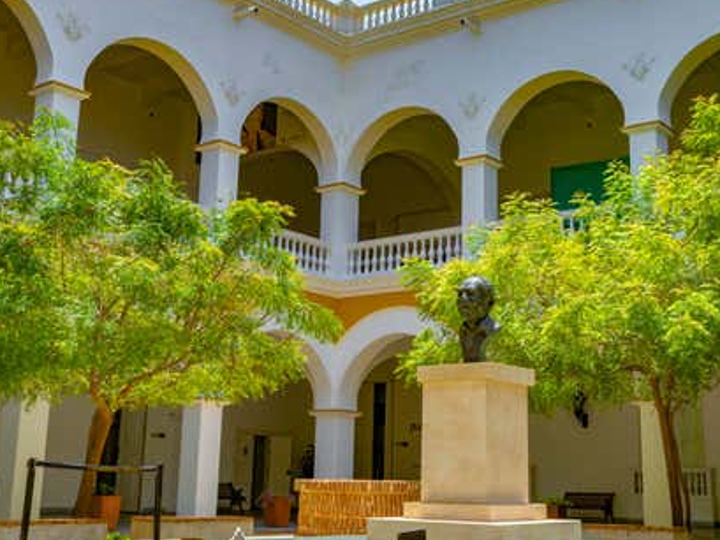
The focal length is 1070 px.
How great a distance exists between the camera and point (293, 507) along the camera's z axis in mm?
20027

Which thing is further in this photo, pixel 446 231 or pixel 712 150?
pixel 446 231

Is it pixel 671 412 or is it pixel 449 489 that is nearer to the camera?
pixel 449 489

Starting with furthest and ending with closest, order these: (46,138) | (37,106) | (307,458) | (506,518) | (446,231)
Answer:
(307,458) > (446,231) > (37,106) > (46,138) > (506,518)

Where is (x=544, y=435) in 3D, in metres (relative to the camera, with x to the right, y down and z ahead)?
(3.52, 3.14, 20.33)

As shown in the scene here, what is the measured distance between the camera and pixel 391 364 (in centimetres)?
2340

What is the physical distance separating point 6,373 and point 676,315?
20.6 feet

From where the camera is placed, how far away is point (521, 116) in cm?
2130

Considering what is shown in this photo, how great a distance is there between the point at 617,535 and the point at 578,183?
7.46 metres

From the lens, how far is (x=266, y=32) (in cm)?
1737

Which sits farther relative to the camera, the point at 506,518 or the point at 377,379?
the point at 377,379

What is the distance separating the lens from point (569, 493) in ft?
61.7

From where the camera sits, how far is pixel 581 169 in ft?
58.0

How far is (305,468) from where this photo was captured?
22722mm

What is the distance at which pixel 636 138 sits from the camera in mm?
15090

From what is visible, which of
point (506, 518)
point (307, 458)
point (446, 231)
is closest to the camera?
point (506, 518)

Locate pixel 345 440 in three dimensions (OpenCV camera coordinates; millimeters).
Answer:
(-216, 2727, 17297)

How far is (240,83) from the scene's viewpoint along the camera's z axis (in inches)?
660

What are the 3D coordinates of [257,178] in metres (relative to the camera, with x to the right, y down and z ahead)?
(-2.21, -1.99, 23.15)

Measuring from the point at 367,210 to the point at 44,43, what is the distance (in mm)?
10695

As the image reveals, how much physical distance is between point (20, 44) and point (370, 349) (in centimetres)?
806

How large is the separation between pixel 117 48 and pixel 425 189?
760 cm

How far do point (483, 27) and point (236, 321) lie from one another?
794 centimetres
